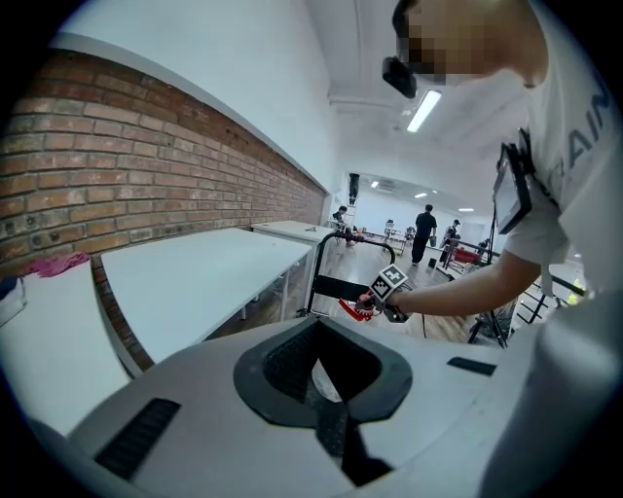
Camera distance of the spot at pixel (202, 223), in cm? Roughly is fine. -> I'd estimate 71 centimetres.
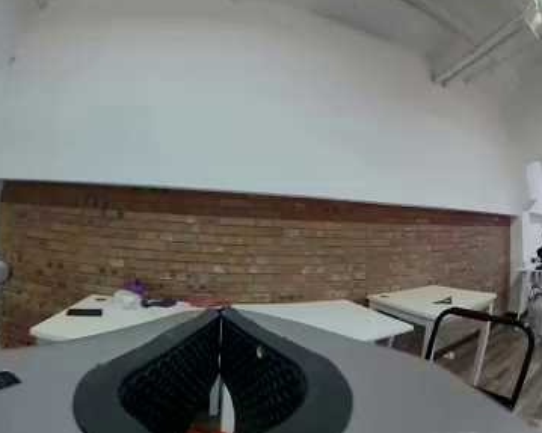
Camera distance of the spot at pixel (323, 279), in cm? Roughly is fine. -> I'd estimate 153 centimetres.
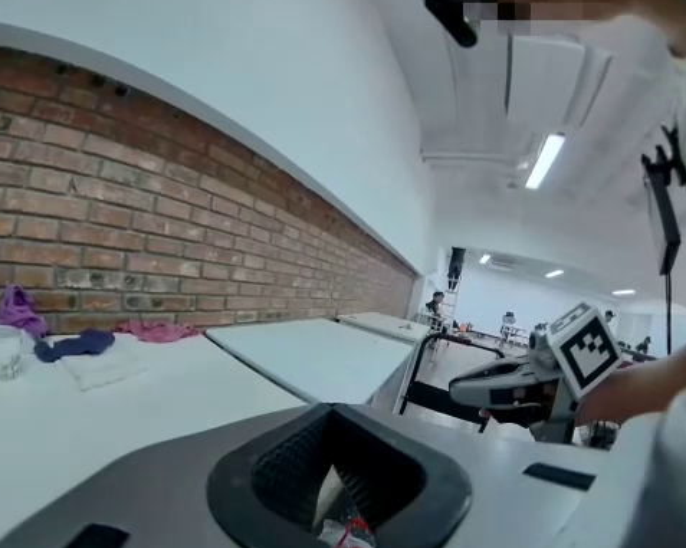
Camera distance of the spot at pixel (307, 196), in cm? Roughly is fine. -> I'd estimate 108 centimetres.
